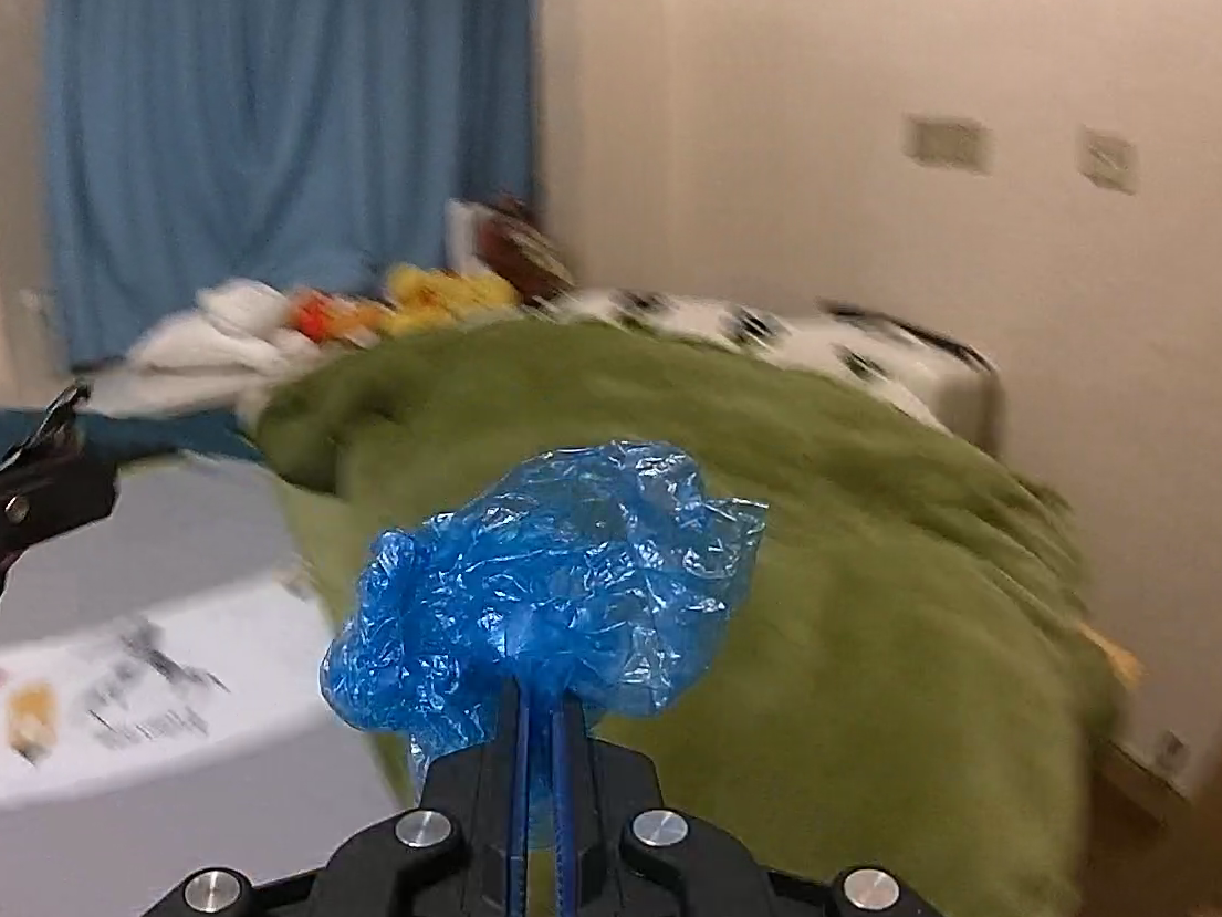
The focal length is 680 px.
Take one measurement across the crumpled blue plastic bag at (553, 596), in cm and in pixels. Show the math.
Real span ~ 9.2 cm
Opposite edges: (321, 665), (762, 536)
Span in the image = sqrt((762 - 321)**2 + (665 - 536)**2) = 459 px
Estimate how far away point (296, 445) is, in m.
1.136
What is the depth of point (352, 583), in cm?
85.6
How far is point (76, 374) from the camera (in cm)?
168.1
